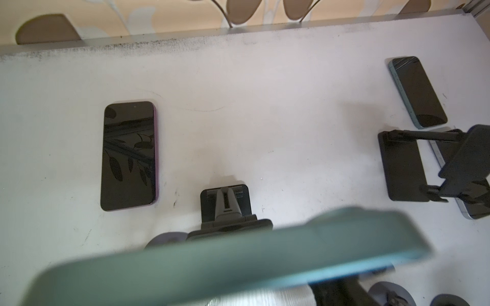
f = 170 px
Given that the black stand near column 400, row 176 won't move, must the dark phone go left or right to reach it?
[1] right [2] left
1

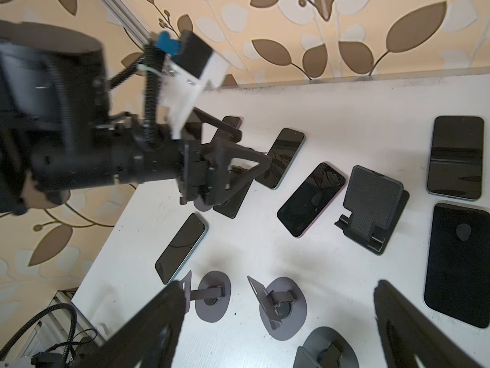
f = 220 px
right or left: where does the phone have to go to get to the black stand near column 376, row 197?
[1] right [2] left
2

